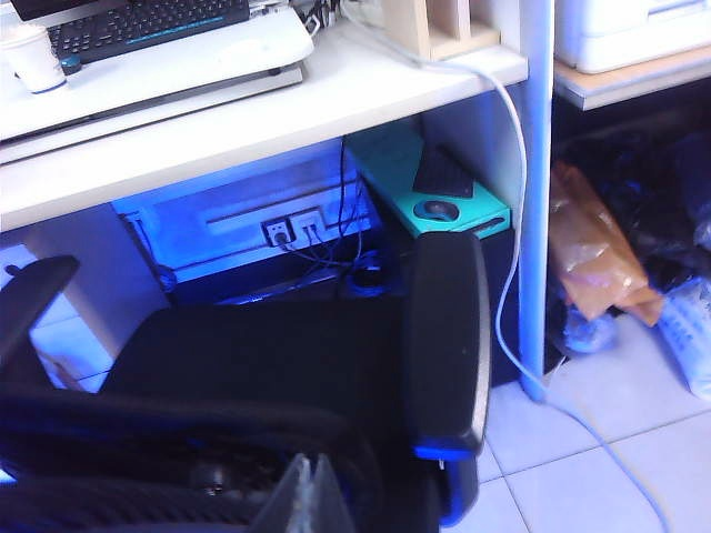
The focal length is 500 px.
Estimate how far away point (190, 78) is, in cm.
71.5
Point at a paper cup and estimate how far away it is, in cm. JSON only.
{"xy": [26, 47], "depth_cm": 72.4}
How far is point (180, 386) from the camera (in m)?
0.687
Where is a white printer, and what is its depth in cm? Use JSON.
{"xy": [603, 36], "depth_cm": 62.8}
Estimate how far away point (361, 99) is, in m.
0.666
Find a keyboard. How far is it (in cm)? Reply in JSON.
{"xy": [131, 27], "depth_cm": 91.3}
